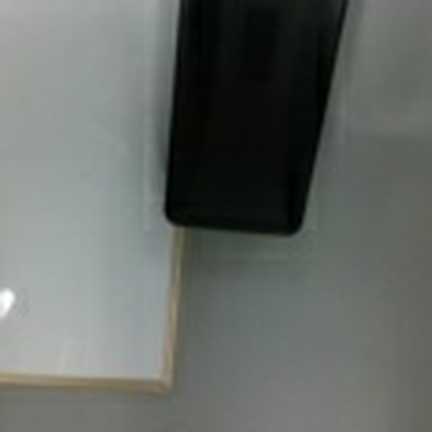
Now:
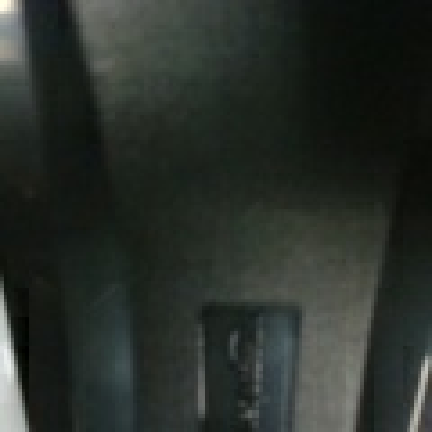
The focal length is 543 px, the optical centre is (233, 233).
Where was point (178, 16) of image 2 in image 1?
out of view
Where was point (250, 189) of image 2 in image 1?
out of view
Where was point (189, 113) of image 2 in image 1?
out of view
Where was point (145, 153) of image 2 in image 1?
out of view
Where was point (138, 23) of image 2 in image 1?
out of view
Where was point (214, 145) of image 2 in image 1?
out of view
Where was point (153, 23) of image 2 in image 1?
out of view
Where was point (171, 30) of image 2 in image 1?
out of view
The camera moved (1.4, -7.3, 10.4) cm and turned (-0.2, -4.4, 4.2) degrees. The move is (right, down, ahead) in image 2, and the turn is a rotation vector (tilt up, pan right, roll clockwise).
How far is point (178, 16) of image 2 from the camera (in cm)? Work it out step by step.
In image 1: out of view, so can't triangulate
Depth by eye ~ 4.3 cm
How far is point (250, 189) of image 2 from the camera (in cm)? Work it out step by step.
In image 1: out of view, so can't triangulate
Depth by eye ~ 4.9 cm
